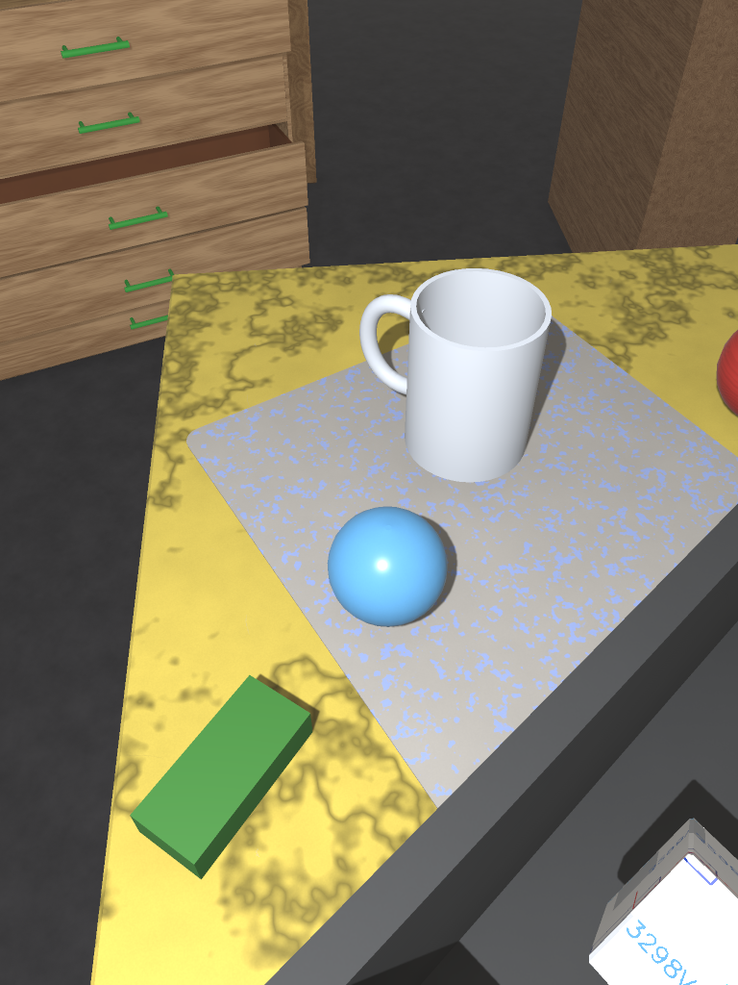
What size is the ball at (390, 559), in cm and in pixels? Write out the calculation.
True span ≈ 5.5 cm
Edges: (360, 619), (414, 513)
Span in pixels = √((414 - 360)² + (619 - 513)²) = 119 px
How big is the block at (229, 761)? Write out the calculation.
True span ≈ 7.5 cm
Edges: (163, 850), (280, 695)
Span in pixels = √((280 - 163)² + (850 - 695)²) = 194 px
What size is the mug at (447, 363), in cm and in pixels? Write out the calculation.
True span ≈ 11.2 cm
Edges: (426, 470), (466, 269)
Span in pixels = √((466 - 426)² + (470 - 269)²) = 205 px
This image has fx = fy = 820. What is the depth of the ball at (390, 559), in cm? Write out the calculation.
Depth = focal length · true span / span in pixels = 820 · 5.5 / 119 = 37.9 cm
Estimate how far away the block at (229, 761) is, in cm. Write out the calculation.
Depth = focal length · true span / span in pixels = 820 · 7.5 / 194 = 31.7 cm
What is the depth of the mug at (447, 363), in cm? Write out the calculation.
Depth = focal length · true span / span in pixels = 820 · 11.2 / 205 = 44.8 cm
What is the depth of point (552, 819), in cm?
30.2
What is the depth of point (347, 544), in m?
0.37
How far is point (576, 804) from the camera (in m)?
0.33
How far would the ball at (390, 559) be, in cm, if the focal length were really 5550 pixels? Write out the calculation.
Depth = focal length · true span / span in pixels = 5550 · 5.5 / 119 = 256.5 cm
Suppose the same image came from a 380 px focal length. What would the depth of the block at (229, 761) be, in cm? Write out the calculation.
Depth = focal length · true span / span in pixels = 380 · 7.5 / 194 = 14.7 cm
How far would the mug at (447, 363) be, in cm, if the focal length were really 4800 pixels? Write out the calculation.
Depth = focal length · true span / span in pixels = 4800 · 11.2 / 205 = 262.2 cm
